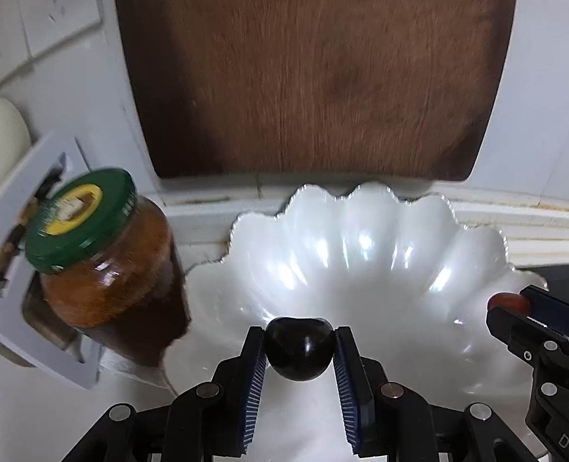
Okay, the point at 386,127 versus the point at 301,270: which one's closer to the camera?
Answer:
the point at 386,127
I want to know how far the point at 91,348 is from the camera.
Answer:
20.5 centimetres
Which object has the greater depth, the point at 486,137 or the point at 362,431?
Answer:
the point at 486,137
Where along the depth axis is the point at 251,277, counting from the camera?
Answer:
22.5 centimetres
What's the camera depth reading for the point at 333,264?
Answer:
25.7 centimetres
